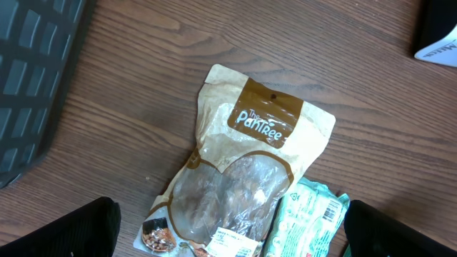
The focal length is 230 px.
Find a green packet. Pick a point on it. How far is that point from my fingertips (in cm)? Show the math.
Where the fingertips would meet: pixel (227, 211), depth: about 9.5 cm
Green packet: pixel (307, 221), depth: about 26.9 cm
Ahead = object depth - fingertip depth = 26.9 - 9.5 = 17.4 cm
Right of the fingertips: about 9.2 cm
Down from the fingertips: about 7.4 cm
Distance = sqrt(ahead^2 + right^2 + down^2) = sqrt(17.4^2 + 9.2^2 + 7.4^2) = 21.0 cm
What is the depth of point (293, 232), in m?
0.27
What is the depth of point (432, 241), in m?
0.06
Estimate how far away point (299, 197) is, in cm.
27.0
